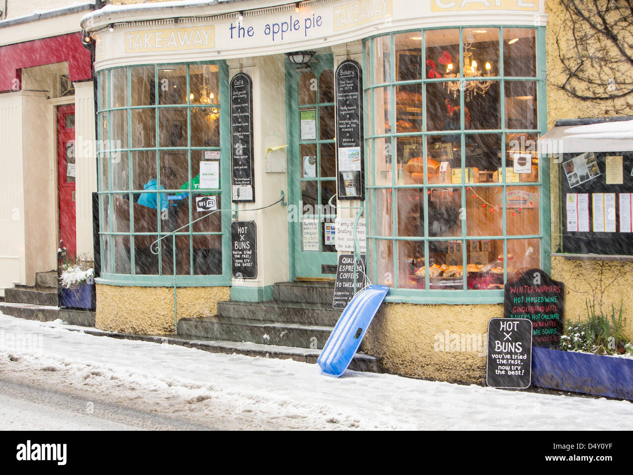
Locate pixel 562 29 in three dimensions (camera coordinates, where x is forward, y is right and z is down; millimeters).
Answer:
(8164, 2695, -2284)

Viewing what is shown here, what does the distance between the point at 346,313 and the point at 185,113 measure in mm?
4073

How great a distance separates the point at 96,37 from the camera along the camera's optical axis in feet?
36.9

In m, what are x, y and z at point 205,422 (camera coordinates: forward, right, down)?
(6.73, -1.01, 1.67)

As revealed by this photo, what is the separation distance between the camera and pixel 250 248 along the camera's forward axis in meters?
10.5

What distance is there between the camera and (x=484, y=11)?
813 cm

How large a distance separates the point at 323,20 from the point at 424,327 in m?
4.04

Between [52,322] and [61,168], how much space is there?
311 cm

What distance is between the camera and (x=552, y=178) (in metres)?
8.23

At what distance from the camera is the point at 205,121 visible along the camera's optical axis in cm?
1081

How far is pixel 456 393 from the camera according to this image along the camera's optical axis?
770 cm

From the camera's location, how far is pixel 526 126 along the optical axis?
829 cm

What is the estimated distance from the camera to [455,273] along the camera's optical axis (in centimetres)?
833

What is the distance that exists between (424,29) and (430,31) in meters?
0.07

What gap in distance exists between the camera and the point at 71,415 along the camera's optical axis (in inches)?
274

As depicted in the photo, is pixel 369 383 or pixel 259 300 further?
pixel 259 300

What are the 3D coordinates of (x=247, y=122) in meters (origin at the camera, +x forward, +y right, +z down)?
(10.49, -0.97, -1.61)

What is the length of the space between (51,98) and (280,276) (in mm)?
6211

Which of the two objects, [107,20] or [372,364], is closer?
[372,364]

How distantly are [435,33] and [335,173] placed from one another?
249 centimetres
